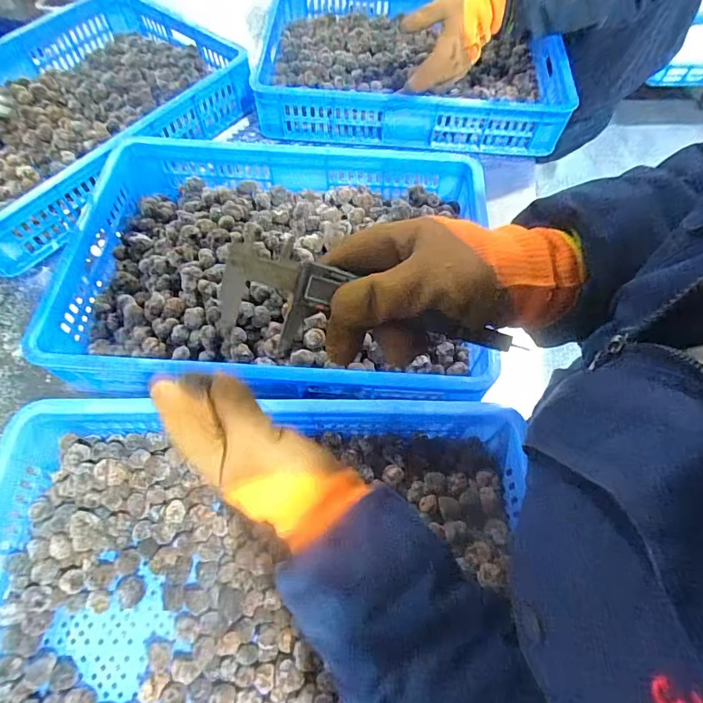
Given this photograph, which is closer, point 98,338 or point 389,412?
point 389,412

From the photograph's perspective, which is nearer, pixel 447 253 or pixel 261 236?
pixel 447 253

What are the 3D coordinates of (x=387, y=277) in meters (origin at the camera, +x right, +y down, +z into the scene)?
(0.022, -0.046, 0.271)

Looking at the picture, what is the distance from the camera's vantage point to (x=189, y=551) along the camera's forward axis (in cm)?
48.9

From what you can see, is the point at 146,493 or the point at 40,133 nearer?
the point at 146,493

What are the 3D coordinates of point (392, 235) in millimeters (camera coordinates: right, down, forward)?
(27, -75, 281)

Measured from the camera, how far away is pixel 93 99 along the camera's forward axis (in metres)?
0.80

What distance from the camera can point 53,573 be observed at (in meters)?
0.47

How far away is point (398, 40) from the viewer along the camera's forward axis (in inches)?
35.92

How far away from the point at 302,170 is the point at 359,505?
1.948 ft

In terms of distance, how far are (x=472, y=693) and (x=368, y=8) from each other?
119.3cm

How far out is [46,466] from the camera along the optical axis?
0.52 metres

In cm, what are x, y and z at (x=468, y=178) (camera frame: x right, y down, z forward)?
(19.0, -28.2, 70.9)

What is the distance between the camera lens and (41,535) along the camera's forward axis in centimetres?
48.9

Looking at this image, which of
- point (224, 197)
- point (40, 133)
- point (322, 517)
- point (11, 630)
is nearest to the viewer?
point (322, 517)

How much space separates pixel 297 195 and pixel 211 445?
20.46 inches

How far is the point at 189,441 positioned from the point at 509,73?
0.95m

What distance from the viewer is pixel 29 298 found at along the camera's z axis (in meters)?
0.67

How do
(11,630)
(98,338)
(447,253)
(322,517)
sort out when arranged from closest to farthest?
(447,253)
(322,517)
(11,630)
(98,338)

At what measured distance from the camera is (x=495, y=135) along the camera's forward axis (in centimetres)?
81.3

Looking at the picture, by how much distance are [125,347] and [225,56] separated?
2.025 ft

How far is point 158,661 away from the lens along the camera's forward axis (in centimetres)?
44.0

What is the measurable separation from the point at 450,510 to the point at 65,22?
1131 millimetres
